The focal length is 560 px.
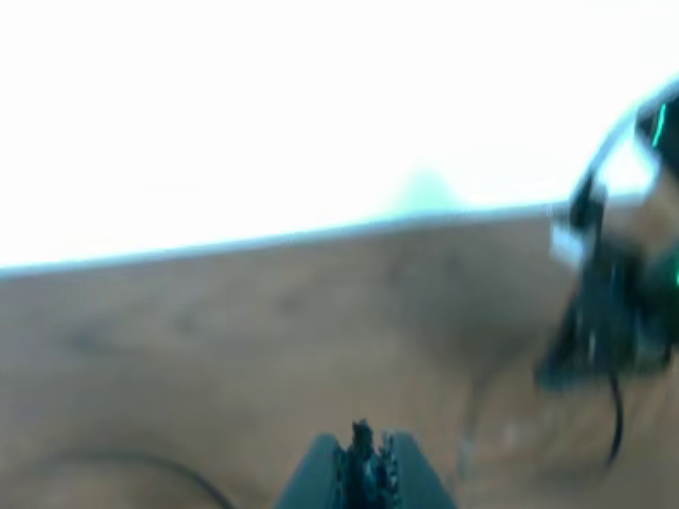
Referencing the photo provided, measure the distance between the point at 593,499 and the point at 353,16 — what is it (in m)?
0.488

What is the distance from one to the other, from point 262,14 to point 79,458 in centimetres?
37.9

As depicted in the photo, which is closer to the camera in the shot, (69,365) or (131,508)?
(131,508)

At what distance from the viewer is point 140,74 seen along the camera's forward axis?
46.5 cm

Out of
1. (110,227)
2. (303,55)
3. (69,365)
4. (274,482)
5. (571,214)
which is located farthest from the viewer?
(110,227)

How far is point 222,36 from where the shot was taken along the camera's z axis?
1.545ft

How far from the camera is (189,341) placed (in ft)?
1.717

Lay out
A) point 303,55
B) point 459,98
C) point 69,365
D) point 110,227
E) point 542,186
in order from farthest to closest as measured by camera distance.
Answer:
point 542,186
point 459,98
point 110,227
point 303,55
point 69,365

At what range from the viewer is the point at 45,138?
0.470m

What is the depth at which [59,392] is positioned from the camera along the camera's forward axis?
0.459 meters

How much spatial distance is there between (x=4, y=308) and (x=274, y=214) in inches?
10.81

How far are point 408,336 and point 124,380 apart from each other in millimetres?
277

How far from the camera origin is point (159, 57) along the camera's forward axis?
1.516 ft

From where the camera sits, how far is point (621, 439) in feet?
1.789

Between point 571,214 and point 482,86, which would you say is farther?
point 482,86

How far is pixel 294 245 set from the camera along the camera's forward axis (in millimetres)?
651

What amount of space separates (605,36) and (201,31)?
1.569 ft

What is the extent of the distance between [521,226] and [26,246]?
605mm

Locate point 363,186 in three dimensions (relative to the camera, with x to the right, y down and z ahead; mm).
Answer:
(29, -80, 662)

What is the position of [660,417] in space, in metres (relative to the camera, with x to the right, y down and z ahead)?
(0.347, 0.175, 0.578)

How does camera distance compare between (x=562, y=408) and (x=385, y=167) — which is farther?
(x=385, y=167)

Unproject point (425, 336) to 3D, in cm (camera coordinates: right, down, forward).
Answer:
(9.2, 8.7, 59.1)

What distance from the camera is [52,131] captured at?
469mm
